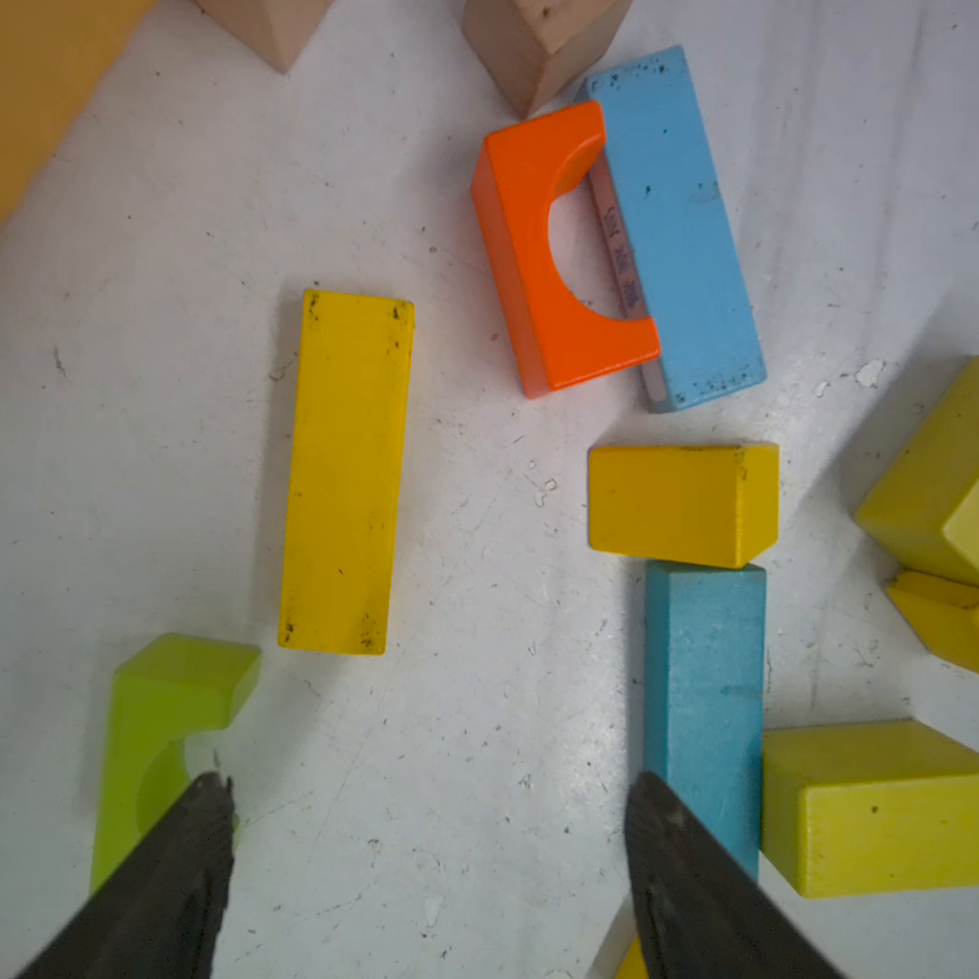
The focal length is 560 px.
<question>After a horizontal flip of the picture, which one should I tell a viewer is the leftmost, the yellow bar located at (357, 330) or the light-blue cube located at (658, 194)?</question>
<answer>the light-blue cube</answer>
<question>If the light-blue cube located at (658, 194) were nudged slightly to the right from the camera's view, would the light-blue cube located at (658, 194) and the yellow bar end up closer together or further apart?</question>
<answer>further apart</answer>
